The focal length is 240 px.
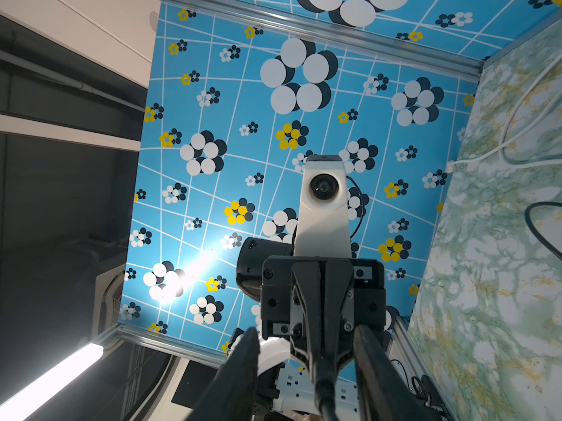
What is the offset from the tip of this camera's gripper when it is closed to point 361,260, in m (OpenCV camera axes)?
(0.060, -0.010, 0.098)

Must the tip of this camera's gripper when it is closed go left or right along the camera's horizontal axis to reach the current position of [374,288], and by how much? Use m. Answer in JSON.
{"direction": "right", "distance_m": 0.067}

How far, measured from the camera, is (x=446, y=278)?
0.53 m

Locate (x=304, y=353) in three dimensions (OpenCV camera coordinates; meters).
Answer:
(0.016, 0.087, 0.155)

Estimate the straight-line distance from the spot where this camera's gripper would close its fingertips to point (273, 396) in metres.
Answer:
0.43

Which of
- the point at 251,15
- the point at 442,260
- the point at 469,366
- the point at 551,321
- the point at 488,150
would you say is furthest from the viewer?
the point at 251,15

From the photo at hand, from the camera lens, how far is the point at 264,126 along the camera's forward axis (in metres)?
0.74

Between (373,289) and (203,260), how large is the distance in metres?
0.74

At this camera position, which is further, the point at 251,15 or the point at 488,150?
the point at 251,15

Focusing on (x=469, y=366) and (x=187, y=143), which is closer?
(x=469, y=366)

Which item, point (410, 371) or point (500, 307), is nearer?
point (500, 307)

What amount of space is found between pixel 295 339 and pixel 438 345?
51.5 cm

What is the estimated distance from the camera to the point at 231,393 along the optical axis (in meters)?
0.07

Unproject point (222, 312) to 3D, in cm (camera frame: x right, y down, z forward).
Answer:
(-19.9, 33.3, 85.2)

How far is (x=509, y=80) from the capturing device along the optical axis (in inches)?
17.90

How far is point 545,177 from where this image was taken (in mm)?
337

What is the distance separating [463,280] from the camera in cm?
46.8

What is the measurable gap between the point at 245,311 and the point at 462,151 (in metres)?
0.79

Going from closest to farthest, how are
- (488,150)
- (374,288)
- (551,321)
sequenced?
(374,288) → (551,321) → (488,150)

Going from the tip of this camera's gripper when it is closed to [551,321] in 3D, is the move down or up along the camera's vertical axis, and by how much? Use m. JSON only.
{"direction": "down", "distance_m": 0.090}

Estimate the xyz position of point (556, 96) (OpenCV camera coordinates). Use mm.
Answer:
(440, -170, 337)

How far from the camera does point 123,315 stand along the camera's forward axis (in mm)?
933

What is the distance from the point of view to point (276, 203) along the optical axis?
762mm

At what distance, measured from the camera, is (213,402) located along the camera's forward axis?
0.07m

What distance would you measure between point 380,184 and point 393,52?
0.35 metres

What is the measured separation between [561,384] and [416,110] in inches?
24.03

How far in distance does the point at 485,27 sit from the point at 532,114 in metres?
0.25
